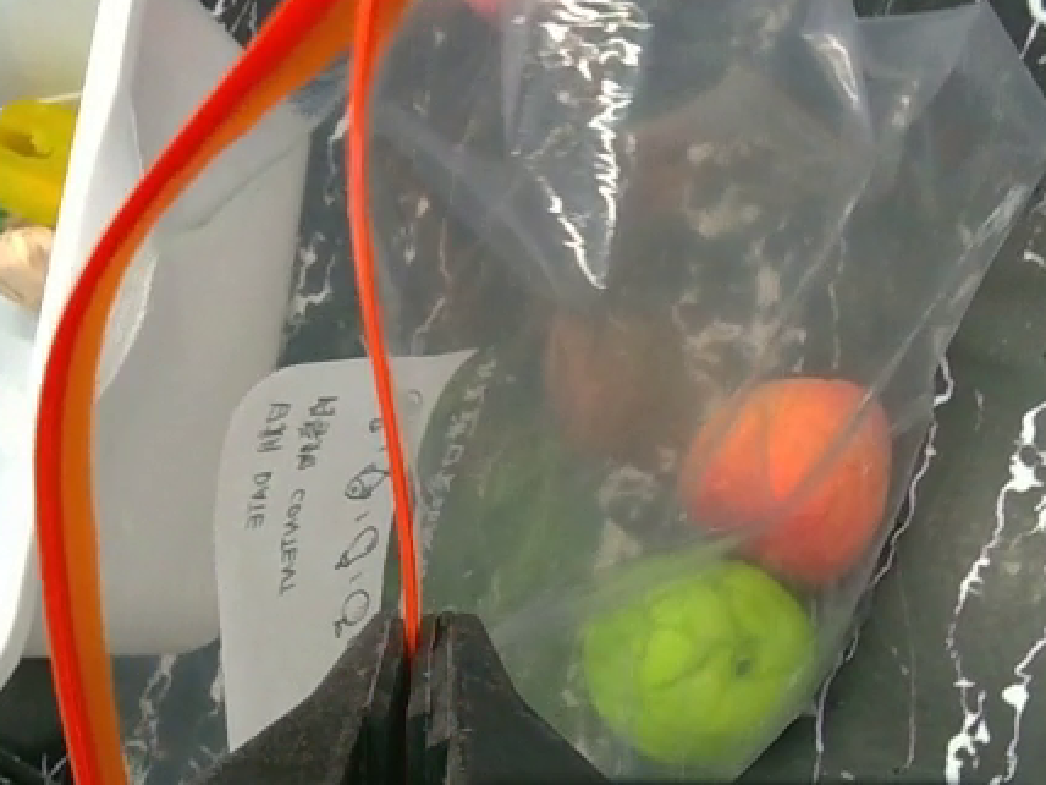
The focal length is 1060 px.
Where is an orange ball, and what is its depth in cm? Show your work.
Pixel: (763, 487)
Opposite edges: (717, 413), (880, 522)
Size in pixels = sqrt((880 - 717)^2 + (522 - 413)^2) = 196 px
Real size ≈ 7.0 cm
Distance from the camera = focal length * real size / size in pixels = 1060 * 7.0 / 196 = 37.9 cm
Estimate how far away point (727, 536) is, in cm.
38.0
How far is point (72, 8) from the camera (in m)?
0.459
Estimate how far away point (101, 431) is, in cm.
36.5
